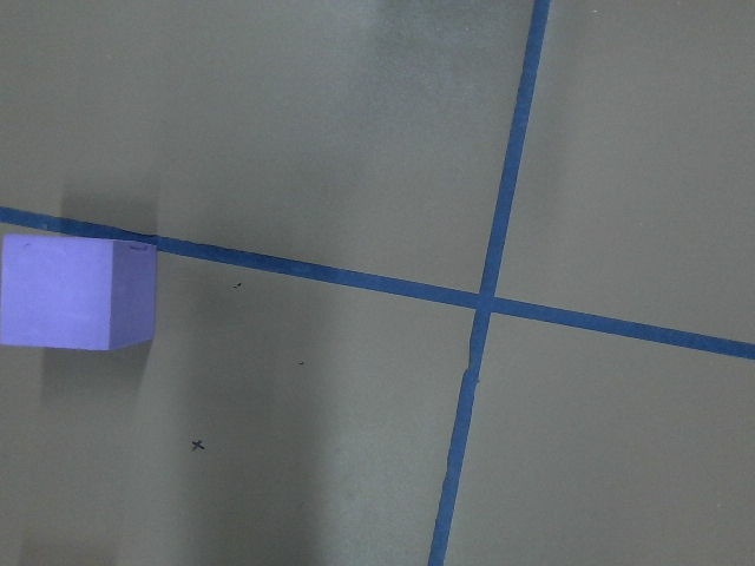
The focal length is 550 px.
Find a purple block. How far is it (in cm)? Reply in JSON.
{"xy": [79, 294], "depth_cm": 29.2}
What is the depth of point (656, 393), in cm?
36.3
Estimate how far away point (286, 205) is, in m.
0.35
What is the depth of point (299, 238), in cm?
35.6
